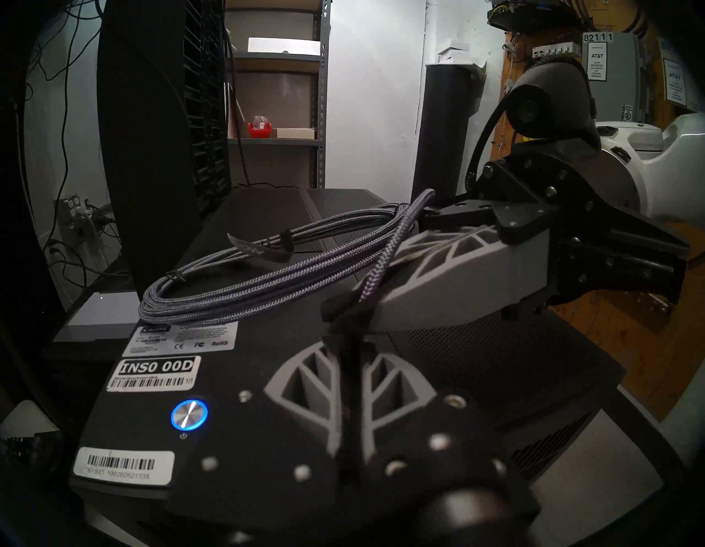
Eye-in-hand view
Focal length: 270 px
| distance from camera to the spot at (x=428, y=150) | 1.55 m |
| the spot at (x=464, y=70) or the spot at (x=118, y=104) farther away | The spot at (x=464, y=70) |
| the spot at (x=295, y=87) distance to camera | 1.42 m |
| the spot at (x=532, y=347) distance from viewpoint | 0.17 m |
